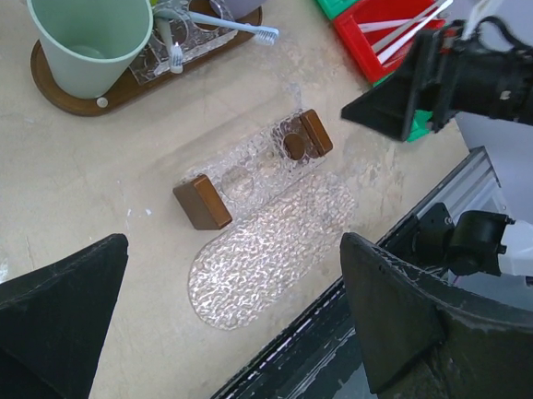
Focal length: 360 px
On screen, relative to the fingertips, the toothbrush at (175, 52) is higher.
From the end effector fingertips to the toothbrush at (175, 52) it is 7.3 inches.
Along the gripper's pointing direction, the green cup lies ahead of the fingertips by 9.9 inches.
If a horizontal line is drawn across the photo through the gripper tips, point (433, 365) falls below it.
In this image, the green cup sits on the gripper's left.
